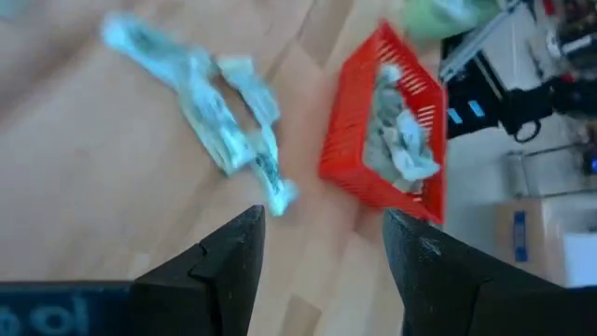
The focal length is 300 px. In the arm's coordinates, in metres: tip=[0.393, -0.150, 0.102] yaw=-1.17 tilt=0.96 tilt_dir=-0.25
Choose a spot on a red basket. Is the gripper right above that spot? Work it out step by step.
Red basket: at (342, 168)
Going straight down, the gripper lands at: (209, 247)
Error right in the picture ≈ 0.077 m
Error up in the picture ≈ 0.058 m
Picture right, in the arm's axes = (cos(yaw), sin(yaw)) = (cos(-1.17), sin(-1.17)) = (0.390, -0.921)
Picture up, in the arm's axes = (-sin(yaw), cos(yaw)) = (0.921, 0.390)
Move = error right · picture right + error up · picture up = 0.077 · (0.390, -0.921) + 0.058 · (0.921, 0.390) = (0.083, -0.048) m
New position = tip + move = (0.393, -0.150) + (0.083, -0.048) = (0.476, -0.198) m
Length of the move = √(0.083² + (-0.048)²) = 0.096 m
Lined up (within 0.02 m)? 0.096 ≥ 0.02, so no
